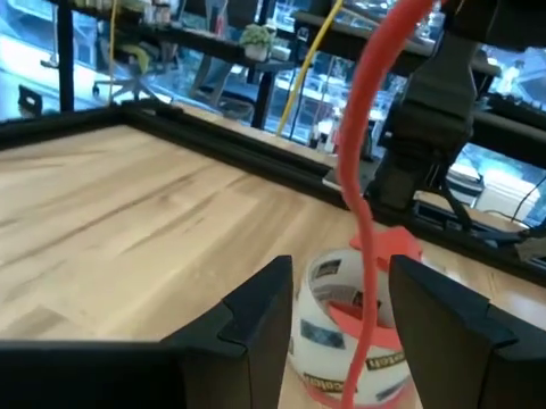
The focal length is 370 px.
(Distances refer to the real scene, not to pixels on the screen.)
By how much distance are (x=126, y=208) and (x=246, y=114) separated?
8.203ft

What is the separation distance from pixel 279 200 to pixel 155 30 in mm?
1748

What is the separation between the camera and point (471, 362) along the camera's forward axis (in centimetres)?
5.8

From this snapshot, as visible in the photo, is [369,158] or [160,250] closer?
[160,250]

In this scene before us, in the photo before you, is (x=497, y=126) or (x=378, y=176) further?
(x=497, y=126)

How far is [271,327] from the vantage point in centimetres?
7.3

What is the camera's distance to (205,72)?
2726mm

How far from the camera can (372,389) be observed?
0.187 meters

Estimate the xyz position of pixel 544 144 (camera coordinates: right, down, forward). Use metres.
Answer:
(0.479, -0.106, 0.612)

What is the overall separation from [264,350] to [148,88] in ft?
11.878

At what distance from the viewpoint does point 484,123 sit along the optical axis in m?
0.650

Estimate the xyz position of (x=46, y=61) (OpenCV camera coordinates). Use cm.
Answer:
(-219.1, -138.3, 371.3)

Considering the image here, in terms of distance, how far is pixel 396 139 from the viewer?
0.373 metres

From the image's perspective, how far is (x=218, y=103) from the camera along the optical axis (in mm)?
2777

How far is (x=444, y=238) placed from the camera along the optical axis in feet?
1.301

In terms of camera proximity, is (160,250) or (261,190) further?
(261,190)

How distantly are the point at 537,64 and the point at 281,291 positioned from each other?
3.313 m

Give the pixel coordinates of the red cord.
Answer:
(349, 169)
